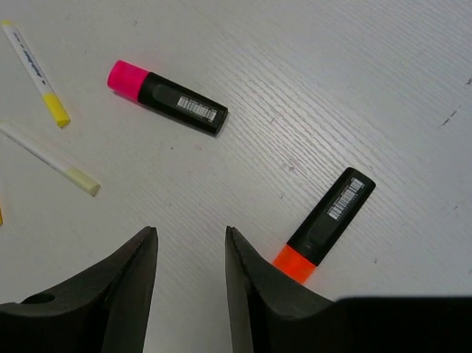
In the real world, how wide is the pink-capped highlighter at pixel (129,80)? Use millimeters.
26 millimeters.

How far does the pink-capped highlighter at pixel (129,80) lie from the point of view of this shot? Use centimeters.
29.3 centimeters.

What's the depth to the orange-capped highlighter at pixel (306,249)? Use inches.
10.1 inches.

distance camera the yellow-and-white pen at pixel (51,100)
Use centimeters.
32.4 centimeters.

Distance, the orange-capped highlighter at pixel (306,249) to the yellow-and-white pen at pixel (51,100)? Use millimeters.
259 millimeters.

